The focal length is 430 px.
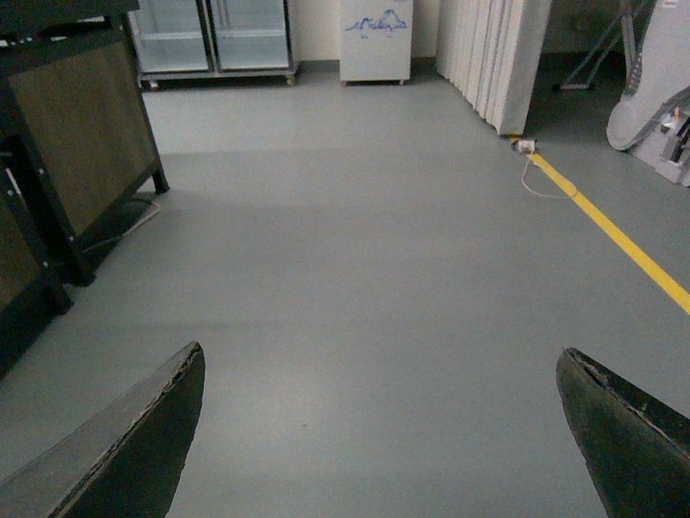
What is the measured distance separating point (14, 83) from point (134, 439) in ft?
4.262

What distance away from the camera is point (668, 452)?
6.9 cm

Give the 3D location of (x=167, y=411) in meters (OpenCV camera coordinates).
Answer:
(-0.034, 0.028, 0.081)

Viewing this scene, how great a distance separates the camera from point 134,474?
72 mm

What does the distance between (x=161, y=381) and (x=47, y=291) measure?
1269 millimetres

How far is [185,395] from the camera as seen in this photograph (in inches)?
3.45

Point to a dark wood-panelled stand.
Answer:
(76, 130)

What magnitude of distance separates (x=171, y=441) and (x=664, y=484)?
8.8cm

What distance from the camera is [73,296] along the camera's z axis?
1.171 meters

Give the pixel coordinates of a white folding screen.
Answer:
(496, 55)

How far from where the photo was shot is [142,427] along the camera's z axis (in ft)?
0.240

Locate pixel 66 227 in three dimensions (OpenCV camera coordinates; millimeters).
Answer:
(-765, -101, 1165)

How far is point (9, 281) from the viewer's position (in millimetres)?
991

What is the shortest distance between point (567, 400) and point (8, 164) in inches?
53.43

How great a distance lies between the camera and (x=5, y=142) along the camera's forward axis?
1038mm

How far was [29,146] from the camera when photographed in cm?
105.3
